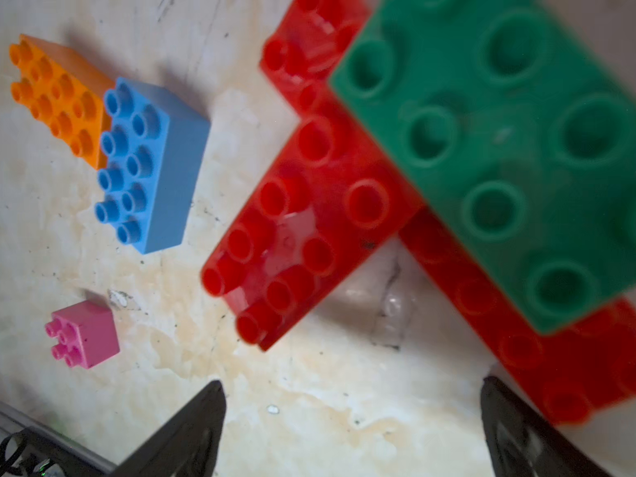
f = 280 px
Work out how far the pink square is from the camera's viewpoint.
0.176 meters
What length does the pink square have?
0.041 meters
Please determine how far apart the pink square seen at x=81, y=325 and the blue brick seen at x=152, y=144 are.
0.141 meters
